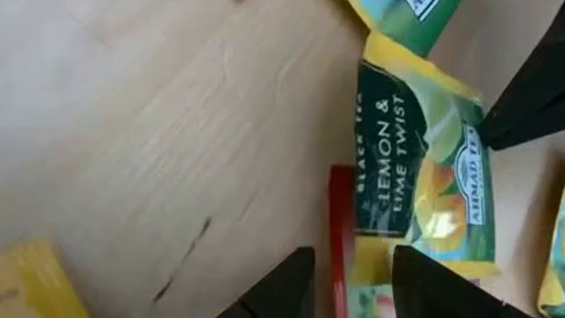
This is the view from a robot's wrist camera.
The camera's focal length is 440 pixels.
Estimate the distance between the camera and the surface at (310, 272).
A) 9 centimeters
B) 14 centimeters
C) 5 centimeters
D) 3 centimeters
A)
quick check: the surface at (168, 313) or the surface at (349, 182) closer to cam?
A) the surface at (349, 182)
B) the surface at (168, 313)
B)
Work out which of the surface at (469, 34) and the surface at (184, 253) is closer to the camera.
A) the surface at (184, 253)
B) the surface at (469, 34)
A)
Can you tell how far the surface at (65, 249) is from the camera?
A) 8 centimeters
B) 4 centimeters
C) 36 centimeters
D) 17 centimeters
A)
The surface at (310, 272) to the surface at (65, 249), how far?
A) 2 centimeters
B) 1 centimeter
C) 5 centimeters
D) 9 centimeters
C)
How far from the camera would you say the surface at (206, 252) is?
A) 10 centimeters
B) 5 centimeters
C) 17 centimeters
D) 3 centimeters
A)
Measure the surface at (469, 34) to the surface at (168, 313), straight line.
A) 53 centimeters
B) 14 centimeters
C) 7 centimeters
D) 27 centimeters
B)
